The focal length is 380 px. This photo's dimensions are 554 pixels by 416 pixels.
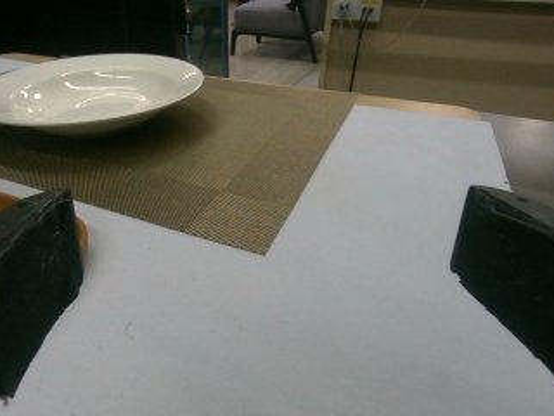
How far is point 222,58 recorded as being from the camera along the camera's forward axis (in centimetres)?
207.3

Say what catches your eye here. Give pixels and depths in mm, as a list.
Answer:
- plate [85,85]: 402 mm

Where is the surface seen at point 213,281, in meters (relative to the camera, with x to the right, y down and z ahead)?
(-0.033, 0.038, 0.193)

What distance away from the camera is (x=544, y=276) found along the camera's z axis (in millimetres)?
66

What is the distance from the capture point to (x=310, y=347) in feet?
0.538

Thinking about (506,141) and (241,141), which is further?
(506,141)

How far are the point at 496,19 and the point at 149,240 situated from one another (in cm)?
150.1

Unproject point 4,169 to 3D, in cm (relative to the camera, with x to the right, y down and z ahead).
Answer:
(-21.6, -3.1, 27.7)

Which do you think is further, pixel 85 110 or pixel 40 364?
pixel 85 110

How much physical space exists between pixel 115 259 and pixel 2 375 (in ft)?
0.488

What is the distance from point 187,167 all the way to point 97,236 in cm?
9.6

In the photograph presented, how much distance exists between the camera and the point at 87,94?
395 mm

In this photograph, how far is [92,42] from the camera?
1223 mm

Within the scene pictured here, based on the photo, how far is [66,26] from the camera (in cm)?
112.0

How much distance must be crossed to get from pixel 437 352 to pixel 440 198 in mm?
129

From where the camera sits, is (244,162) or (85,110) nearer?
(244,162)

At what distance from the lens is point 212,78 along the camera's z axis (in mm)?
488

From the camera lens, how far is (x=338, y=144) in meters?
0.333
